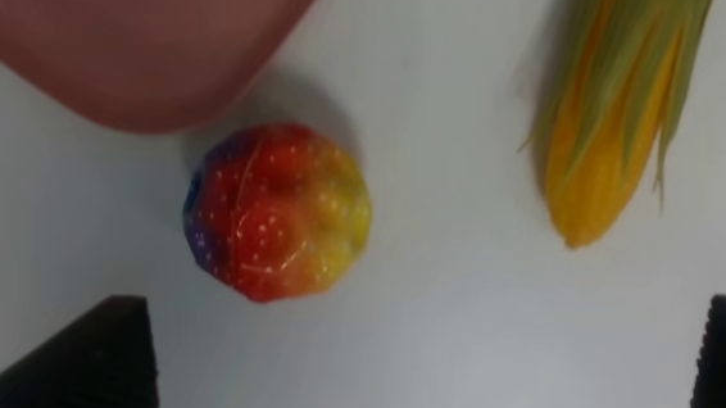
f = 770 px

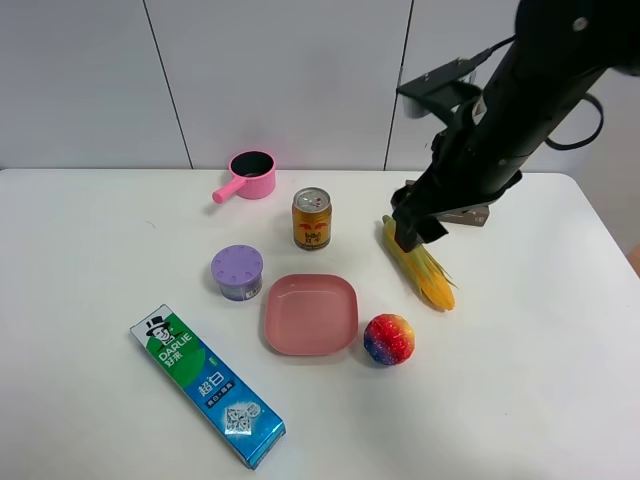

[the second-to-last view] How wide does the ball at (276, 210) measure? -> Looks like 6.3 cm.
